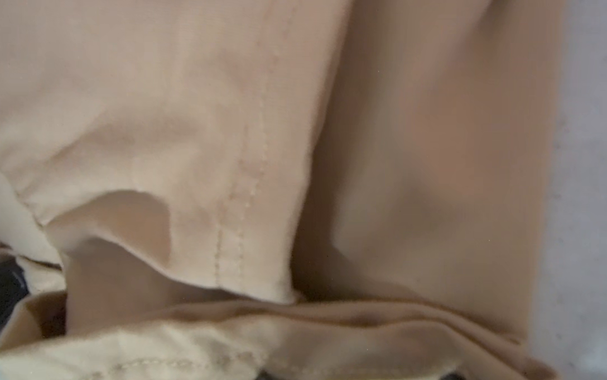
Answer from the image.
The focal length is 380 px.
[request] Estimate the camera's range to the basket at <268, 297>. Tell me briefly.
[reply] I'd need a view that shows the basket, and this one doesn't.
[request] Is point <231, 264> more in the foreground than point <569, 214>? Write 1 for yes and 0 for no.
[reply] 0
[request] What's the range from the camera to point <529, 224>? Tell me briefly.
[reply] 76 mm, roughly.
